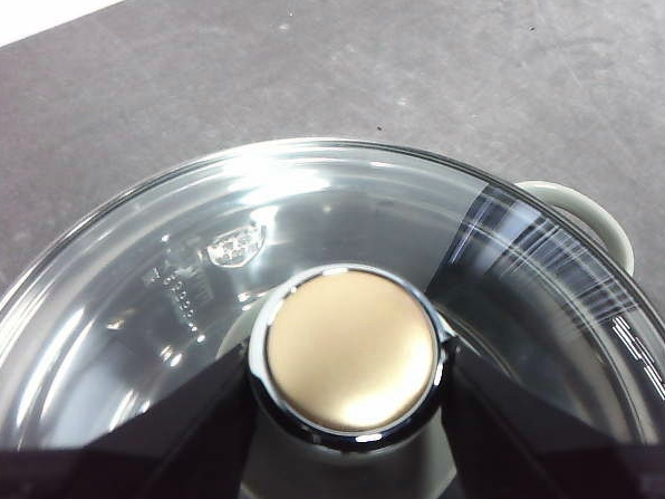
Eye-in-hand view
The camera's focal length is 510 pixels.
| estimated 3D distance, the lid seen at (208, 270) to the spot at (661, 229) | 34.8 centimeters |
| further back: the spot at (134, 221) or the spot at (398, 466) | The spot at (134, 221) |
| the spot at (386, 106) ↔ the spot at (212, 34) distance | 19.1 centimeters |
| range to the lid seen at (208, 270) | 22.2 centimeters |
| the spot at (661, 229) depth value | 38.4 centimeters |
